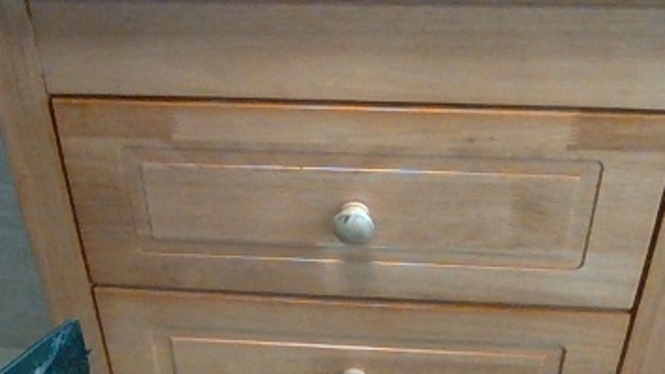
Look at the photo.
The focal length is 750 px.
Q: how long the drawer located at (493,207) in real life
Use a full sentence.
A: The estimate for the length of the drawer located at (493,207) is 37.0 centimeters.
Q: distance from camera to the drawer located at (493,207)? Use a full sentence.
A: From where the picture was taken, the drawer located at (493,207) is about 46.6 centimeters away.
